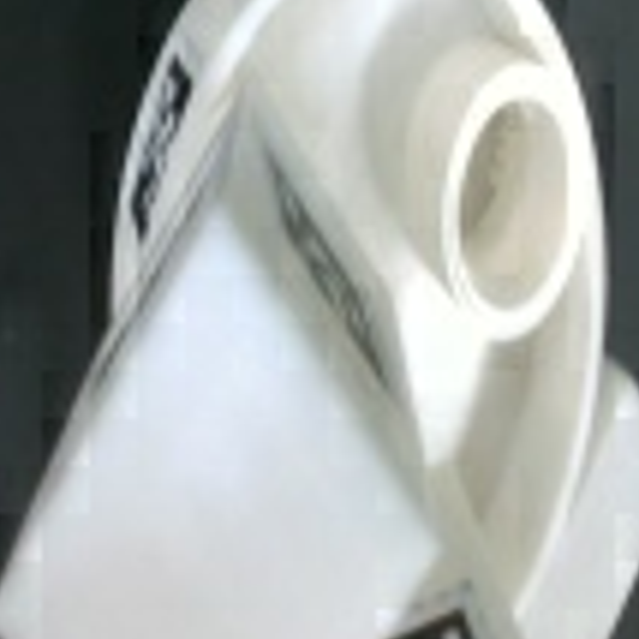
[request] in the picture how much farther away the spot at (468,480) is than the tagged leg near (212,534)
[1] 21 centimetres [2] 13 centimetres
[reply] [2]
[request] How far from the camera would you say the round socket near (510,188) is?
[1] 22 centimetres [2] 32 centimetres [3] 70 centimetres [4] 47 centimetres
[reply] [1]
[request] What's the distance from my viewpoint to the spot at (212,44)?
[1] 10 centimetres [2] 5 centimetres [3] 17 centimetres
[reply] [3]
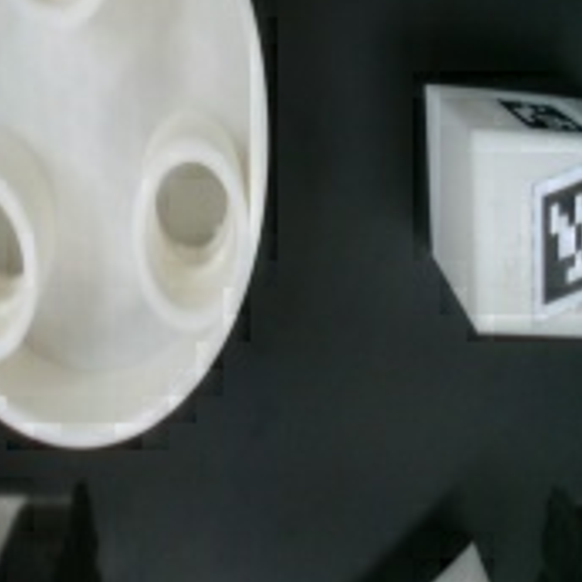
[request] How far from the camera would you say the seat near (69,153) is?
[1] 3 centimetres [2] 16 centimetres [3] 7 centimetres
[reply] [2]
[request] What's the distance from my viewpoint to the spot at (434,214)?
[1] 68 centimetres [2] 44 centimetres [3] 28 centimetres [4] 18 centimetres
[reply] [4]
